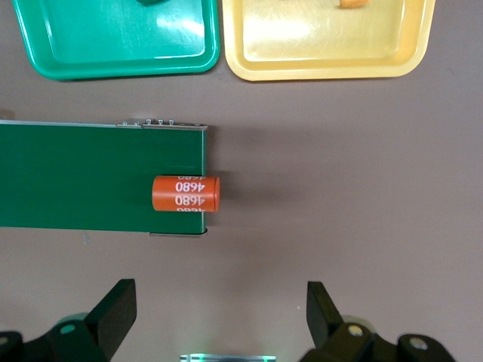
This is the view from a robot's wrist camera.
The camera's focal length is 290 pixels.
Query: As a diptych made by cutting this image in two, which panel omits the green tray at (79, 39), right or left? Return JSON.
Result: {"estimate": "right"}
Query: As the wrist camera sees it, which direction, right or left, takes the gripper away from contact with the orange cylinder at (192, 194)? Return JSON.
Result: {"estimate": "right"}
